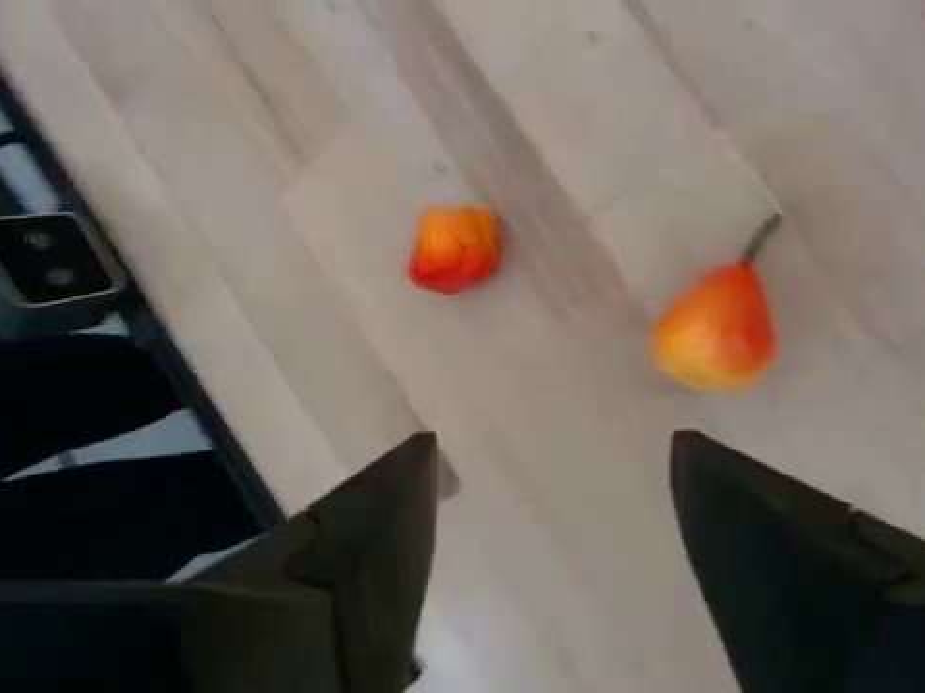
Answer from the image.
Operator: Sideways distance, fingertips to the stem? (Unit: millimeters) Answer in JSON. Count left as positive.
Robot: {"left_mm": -69}
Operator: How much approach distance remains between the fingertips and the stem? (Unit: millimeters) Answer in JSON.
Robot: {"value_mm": 81}
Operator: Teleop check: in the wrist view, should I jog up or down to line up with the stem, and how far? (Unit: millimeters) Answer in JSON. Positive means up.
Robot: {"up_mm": 28}
